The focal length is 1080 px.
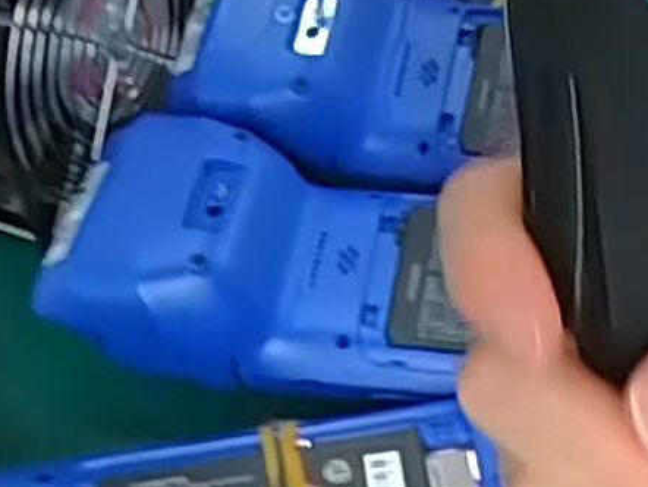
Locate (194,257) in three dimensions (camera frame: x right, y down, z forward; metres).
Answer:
(-0.038, 0.004, 0.327)

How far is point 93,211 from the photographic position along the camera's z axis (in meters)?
0.347

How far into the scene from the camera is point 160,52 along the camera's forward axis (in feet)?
1.297

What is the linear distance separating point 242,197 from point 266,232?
1.3cm

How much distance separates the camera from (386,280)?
35.4 centimetres

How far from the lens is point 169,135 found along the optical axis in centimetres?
36.3

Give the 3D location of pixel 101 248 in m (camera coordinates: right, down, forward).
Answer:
(-0.067, 0.001, 0.338)

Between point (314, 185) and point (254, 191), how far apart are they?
34 millimetres

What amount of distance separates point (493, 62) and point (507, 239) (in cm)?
24.6

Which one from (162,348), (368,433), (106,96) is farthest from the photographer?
(106,96)

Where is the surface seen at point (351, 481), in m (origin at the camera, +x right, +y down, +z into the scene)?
(0.008, 0.064, 0.299)

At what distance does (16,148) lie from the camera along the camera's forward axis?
354mm

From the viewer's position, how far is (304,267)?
1.155 ft

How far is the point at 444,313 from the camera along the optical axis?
13.52 inches

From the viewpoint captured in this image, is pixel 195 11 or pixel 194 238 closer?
pixel 194 238

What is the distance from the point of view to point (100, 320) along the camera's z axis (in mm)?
337

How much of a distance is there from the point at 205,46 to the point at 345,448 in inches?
6.20

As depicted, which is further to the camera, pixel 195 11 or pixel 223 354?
pixel 195 11

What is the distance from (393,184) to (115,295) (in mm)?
110

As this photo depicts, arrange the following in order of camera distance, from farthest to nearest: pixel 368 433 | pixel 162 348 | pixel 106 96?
pixel 106 96
pixel 162 348
pixel 368 433

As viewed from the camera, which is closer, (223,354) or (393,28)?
(223,354)

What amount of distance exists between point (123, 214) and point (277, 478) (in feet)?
0.320

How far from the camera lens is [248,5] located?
0.385m
